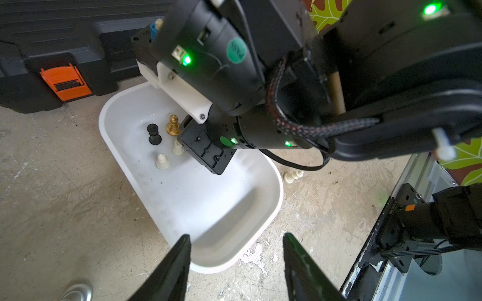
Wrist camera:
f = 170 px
### Is the gold pawn less than 10 centimetres from where the fingers end? Return a boolean.
false

